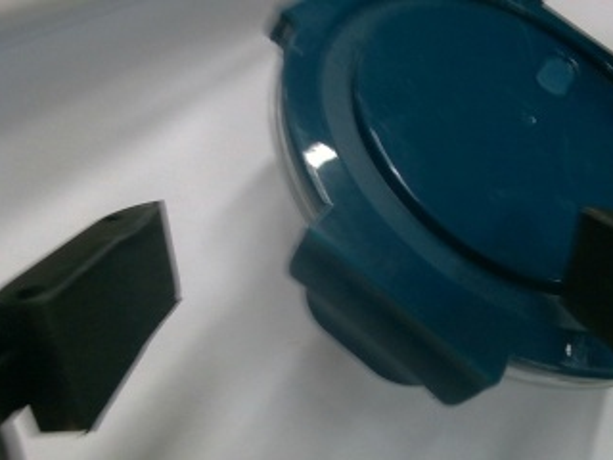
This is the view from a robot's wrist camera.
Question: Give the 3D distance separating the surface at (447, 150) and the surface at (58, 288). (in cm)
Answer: The distance separating the surface at (447, 150) and the surface at (58, 288) is roughly 9.3 centimetres.

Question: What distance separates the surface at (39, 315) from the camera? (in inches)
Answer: The range from the camera to the surface at (39, 315) is 2.4 inches.

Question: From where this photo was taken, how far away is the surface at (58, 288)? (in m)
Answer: From the viewpoint of this photo, the surface at (58, 288) is 0.063 metres away.

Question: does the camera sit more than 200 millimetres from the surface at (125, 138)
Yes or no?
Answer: No

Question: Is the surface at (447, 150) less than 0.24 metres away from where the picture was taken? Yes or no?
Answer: Yes

